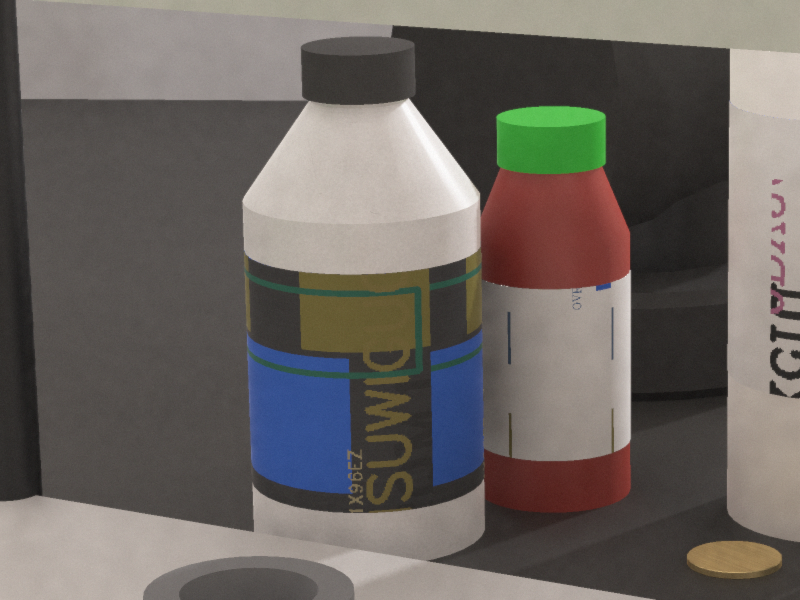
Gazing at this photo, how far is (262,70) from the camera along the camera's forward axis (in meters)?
1.43

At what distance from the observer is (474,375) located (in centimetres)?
78.5

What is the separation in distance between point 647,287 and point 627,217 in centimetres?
2.3

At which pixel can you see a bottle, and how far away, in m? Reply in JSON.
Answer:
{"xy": [555, 317], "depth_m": 0.804}

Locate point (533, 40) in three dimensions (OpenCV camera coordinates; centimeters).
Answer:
(4.1, -8.0, 90.9)

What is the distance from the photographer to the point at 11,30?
77.5 centimetres

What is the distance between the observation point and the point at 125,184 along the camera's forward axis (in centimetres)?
125.0

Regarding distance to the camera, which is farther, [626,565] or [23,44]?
[23,44]

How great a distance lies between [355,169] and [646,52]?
0.16 m

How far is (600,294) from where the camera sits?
0.81 meters

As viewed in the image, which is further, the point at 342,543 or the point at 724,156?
the point at 724,156

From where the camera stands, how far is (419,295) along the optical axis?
76.4 centimetres

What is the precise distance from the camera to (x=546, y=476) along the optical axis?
816 mm

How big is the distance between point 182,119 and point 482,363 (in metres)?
0.62

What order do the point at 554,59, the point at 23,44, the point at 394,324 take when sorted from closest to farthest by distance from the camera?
the point at 394,324, the point at 554,59, the point at 23,44

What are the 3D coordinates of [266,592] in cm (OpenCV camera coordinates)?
(-3.1, 6.9, 69.1)

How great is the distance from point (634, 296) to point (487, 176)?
0.209 ft

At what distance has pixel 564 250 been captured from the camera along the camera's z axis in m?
0.80
